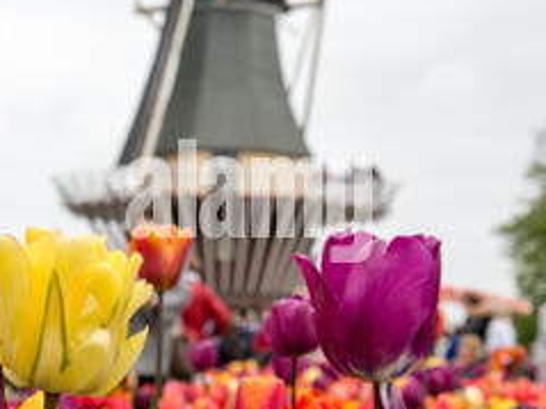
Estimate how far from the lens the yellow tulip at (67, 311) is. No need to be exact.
Approx. 37 in
